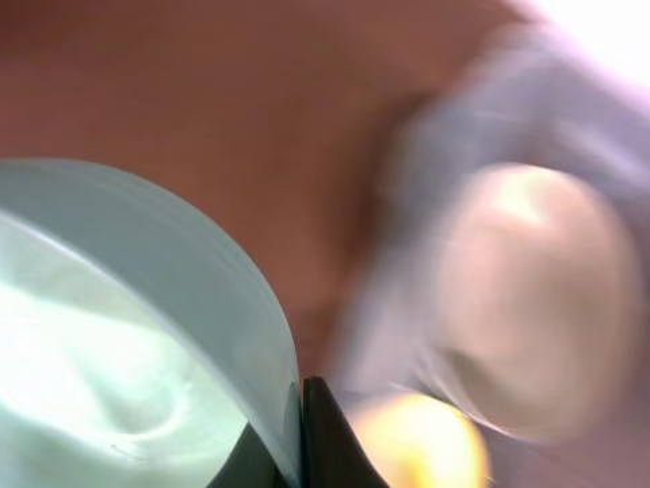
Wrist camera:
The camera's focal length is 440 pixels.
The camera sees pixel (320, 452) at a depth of 6.3 cm.
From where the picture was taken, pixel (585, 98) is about 47.2 cm away.
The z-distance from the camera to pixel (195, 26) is 31.3 cm.
